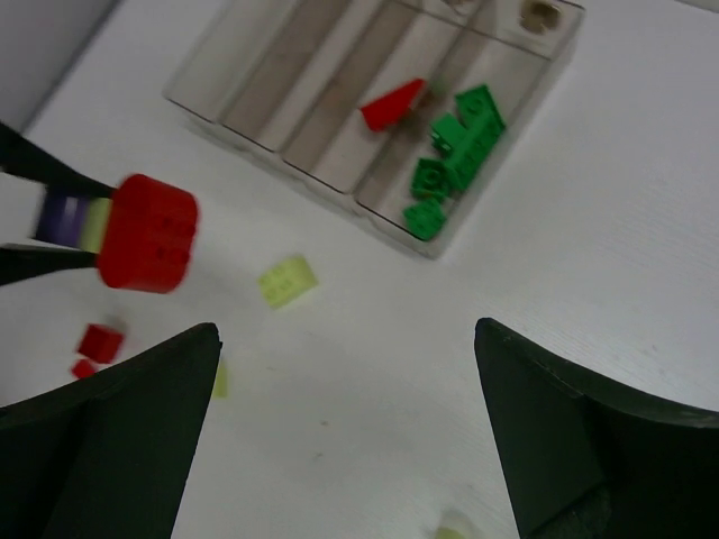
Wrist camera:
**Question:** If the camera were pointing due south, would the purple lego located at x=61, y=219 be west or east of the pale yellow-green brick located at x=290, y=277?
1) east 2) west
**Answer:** 1

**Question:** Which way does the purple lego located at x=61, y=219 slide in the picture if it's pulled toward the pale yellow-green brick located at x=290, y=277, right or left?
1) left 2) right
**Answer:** 2

